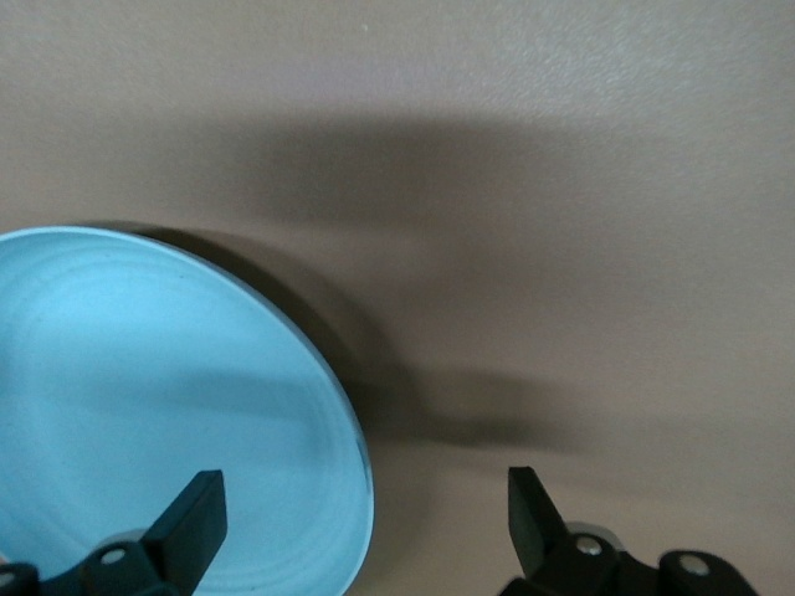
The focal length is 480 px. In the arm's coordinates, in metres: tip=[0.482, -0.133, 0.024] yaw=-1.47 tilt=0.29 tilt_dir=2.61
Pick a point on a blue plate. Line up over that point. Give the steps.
Blue plate: at (150, 371)
Where the gripper would land: (386, 423)
Gap right in the picture ≈ -0.099 m
Gap up in the picture ≈ 0.017 m
Picture right, in the arm's axes = (cos(yaw), sin(yaw)) = (cos(-1.47), sin(-1.47)) = (0.101, -0.995)
Picture up, in the arm's axes = (-sin(yaw), cos(yaw)) = (0.995, 0.101)
Move = gap right · picture right + gap up · picture up = -0.099 · (0.101, -0.995) + 0.017 · (0.995, 0.101) = (0.007, 0.100) m
New position = tip + move = (0.482, -0.133) + (0.007, 0.100) = (0.489, -0.033) m
Distance to move = √(0.007² + 0.100²) = 0.100 m
Lined up to begin with (within 0.02 m)? 0.100 ≥ 0.02, so no
